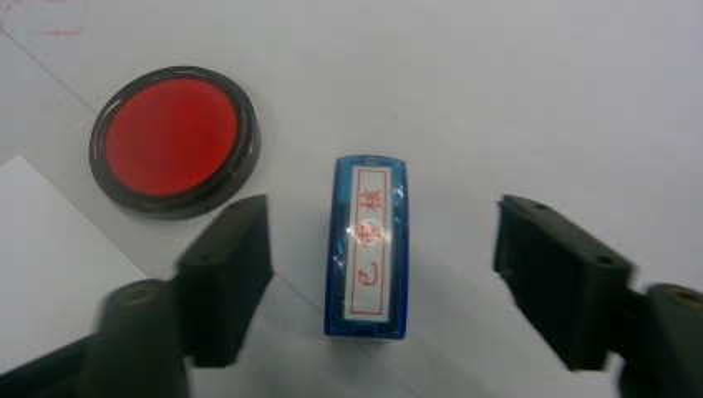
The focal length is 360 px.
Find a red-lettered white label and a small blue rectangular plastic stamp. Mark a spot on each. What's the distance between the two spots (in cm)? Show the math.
Red-lettered white label: at (370, 229), depth ≈ 8.7 cm
Small blue rectangular plastic stamp: at (367, 254), depth ≈ 8.6 cm
Gap in the image plane ≈ 0.6 cm
Depth gap = 8.7 - 8.6 = 0.1 cm
Straight-line distance = sqrt(gap in the image plane^2 + depth gap^2) = sqrt(0.6^2 + 0.1^2) = 0.6 cm
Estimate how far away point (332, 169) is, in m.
0.15
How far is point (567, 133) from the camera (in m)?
0.16
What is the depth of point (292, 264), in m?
0.14
